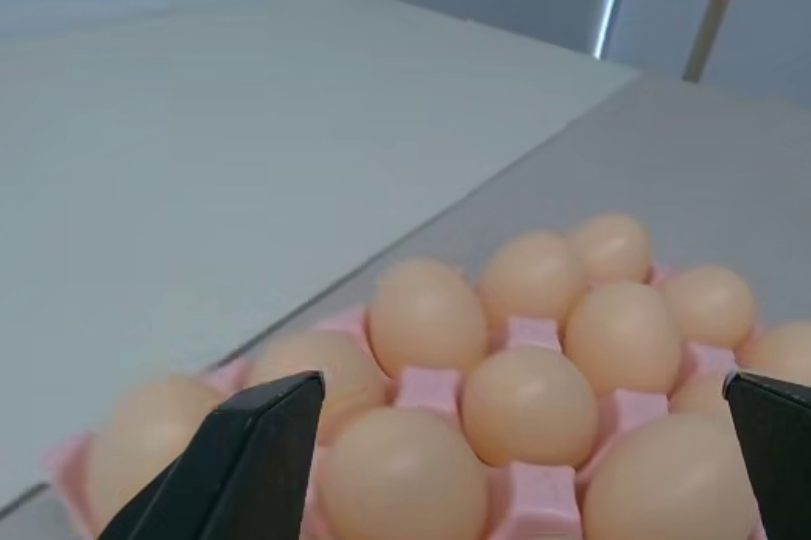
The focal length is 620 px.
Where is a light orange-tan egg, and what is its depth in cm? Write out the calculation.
Pixel: (526, 405)
Edges: (461, 406), (595, 406)
Size in the image = 595 - 461 = 134 px
Real size ≈ 3.8 cm
Distance = focal length · real size / size in the image = 620 · 3.8 / 134 = 17.6 cm
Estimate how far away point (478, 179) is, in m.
0.361
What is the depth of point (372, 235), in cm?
29.7
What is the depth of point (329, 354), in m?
0.165
